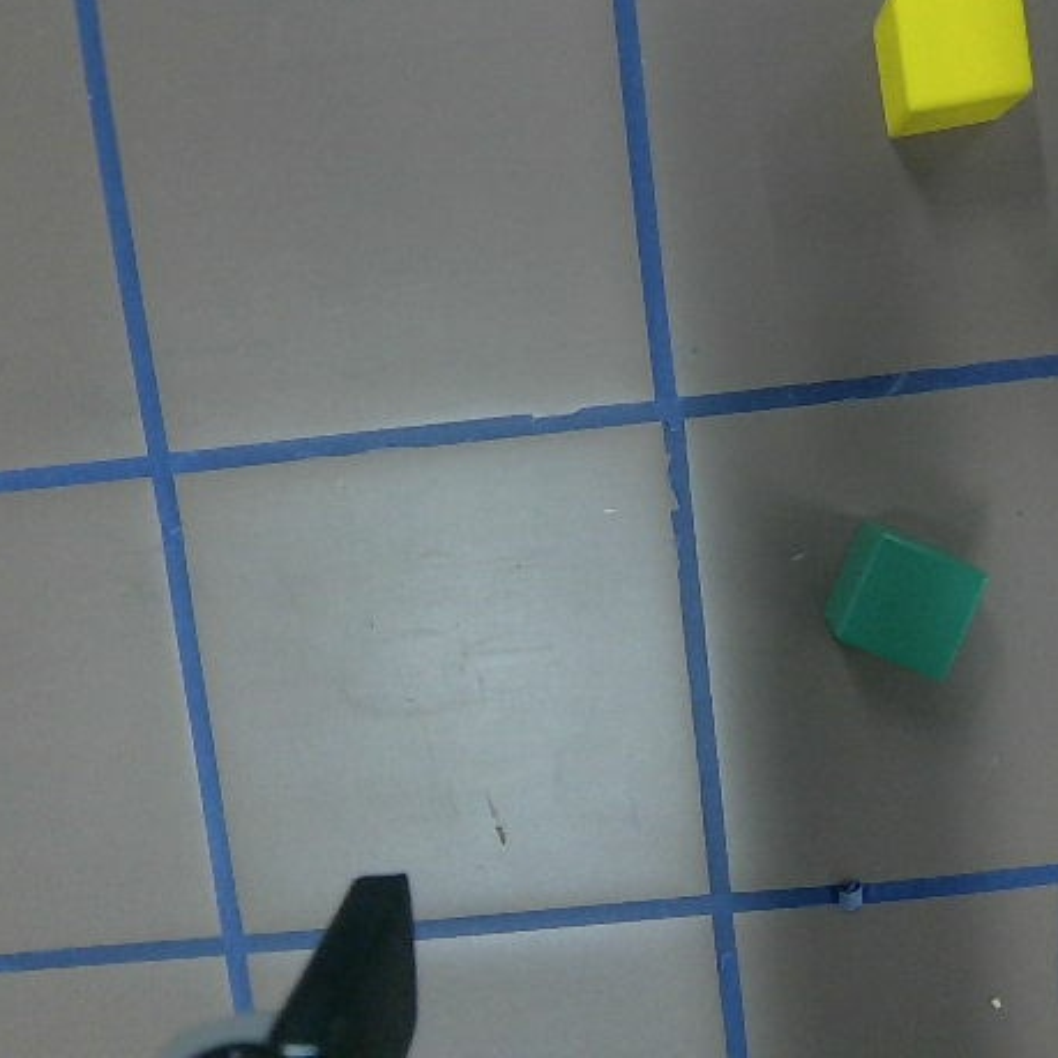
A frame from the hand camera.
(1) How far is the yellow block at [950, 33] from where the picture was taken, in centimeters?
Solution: roughly 41.7 centimetres
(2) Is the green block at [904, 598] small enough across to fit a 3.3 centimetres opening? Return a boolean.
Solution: false
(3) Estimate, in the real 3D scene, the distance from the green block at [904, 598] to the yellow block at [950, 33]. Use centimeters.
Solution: roughly 22.5 centimetres
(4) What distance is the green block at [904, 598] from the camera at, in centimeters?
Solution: roughly 44.2 centimetres
